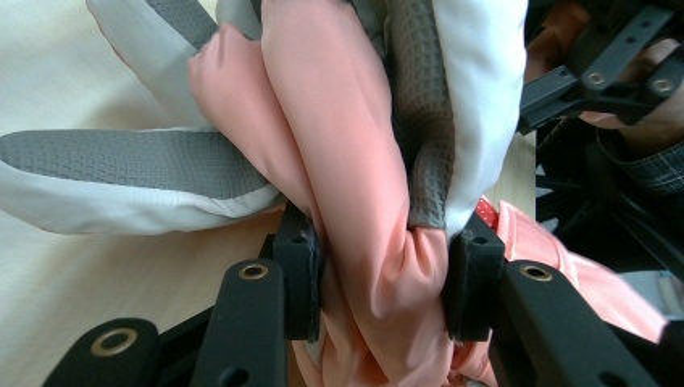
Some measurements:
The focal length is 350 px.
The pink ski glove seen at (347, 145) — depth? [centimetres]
7.0 cm.
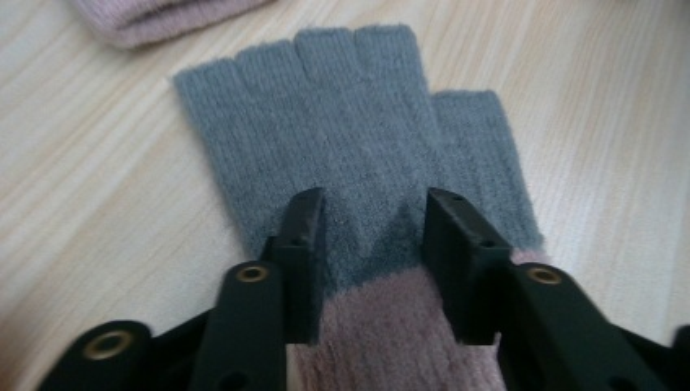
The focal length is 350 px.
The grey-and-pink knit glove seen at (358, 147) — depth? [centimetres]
11.5 cm.
